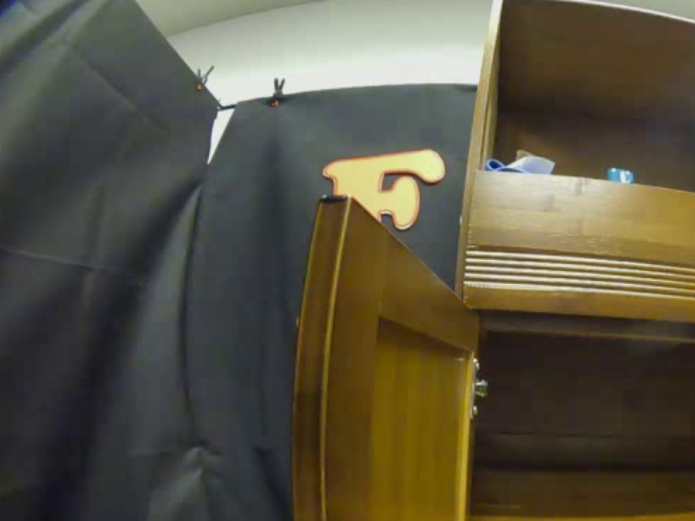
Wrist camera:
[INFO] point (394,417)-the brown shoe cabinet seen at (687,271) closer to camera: point (394,417)
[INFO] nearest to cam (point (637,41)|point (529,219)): point (529,219)
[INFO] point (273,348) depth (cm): 97.4
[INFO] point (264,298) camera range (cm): 100.7
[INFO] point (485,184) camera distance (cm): 36.0
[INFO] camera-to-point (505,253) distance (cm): 33.5
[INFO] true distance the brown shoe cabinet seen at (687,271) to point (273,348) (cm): 83.7
